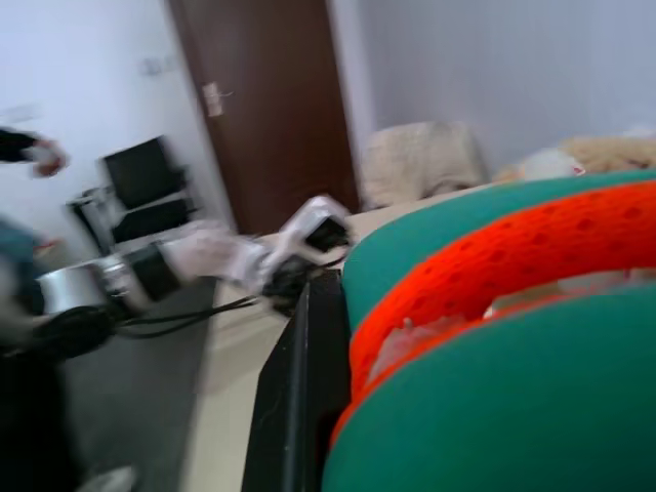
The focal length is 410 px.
more remote of the point at [278, 284] and the point at [391, 339]: the point at [278, 284]
farther from camera (the point at [122, 308] vs the point at [602, 211]): the point at [122, 308]
estimated depth of the point at [422, 213]: 9.8cm
the point at [517, 337] observed depth: 5.7cm
dist the point at [391, 339] to the point at [422, 213]: 4.3cm
dist the point at [278, 284] to the point at [557, 265]: 34.5cm
